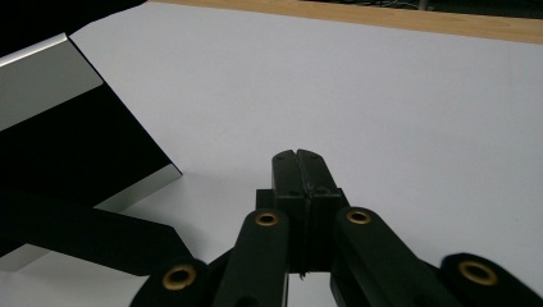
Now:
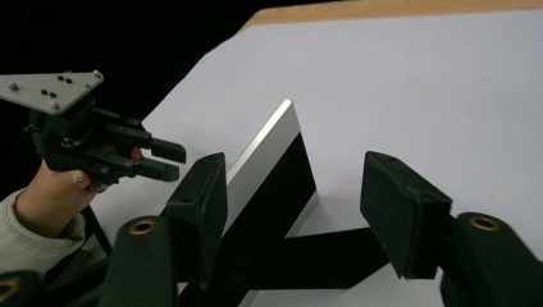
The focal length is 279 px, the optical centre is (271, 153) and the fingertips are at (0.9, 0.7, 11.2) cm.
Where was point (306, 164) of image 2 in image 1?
[139, 128]
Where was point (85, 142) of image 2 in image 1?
out of view
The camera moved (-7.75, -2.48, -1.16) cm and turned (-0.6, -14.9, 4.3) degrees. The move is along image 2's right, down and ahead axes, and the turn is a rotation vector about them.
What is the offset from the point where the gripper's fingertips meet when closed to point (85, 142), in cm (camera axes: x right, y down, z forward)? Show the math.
Match in image 1: out of view, so can't triangulate
Estimated depth: about 27.9 cm
Right of the camera: about -18.8 cm
Down from the camera: about -1.1 cm
From the fingertips = (right, down, depth) - fingertips = (-18.8, -1.1, 27.9) - (0.9, 0.7, 11.2) = (-19.7, -1.8, 16.7) cm
Would the fingertips close on that exact spot? no
